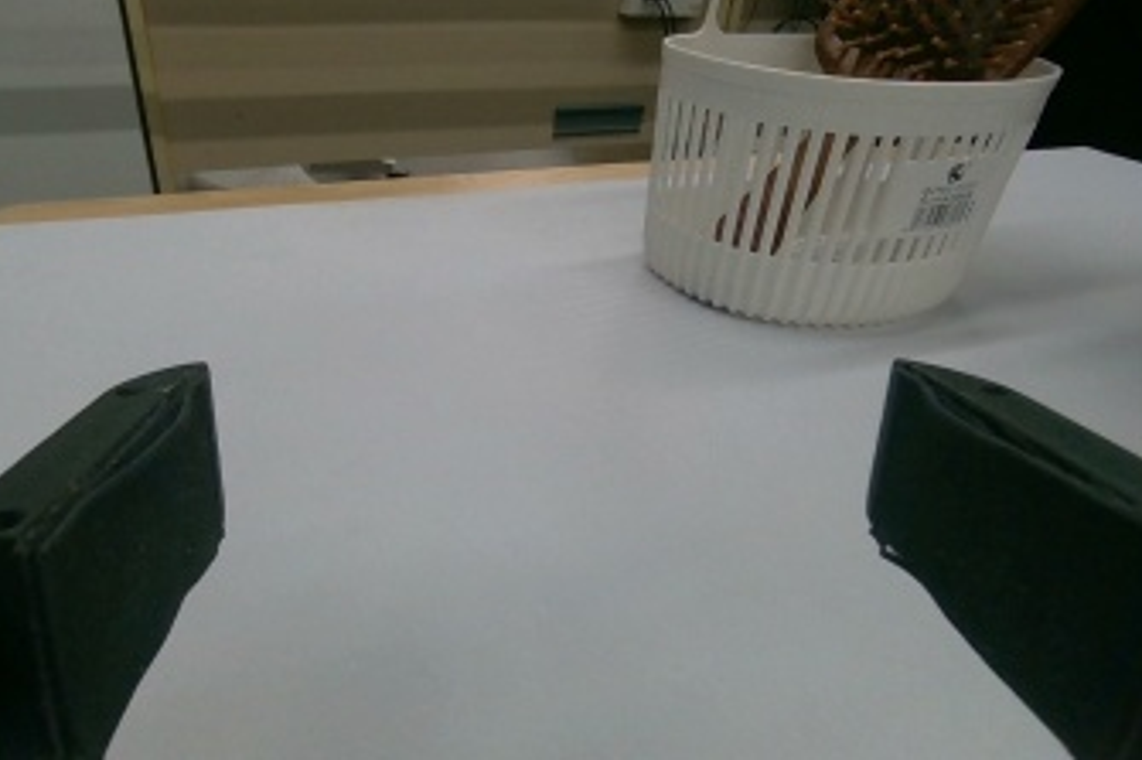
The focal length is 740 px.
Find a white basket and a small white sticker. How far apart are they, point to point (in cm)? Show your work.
White basket: at (833, 199), depth ≈ 27.8 cm
Small white sticker: at (945, 206), depth ≈ 28.4 cm
Gap in the image plane ≈ 4.7 cm
Depth gap = 28.4 - 27.8 = 0.6 cm
Distance = √(gap in the image plane² + depth gap²) = √(4.7² + 0.6²) = 4.7 cm
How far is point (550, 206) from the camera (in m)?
0.429
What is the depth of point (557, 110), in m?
1.564
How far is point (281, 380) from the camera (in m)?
0.265
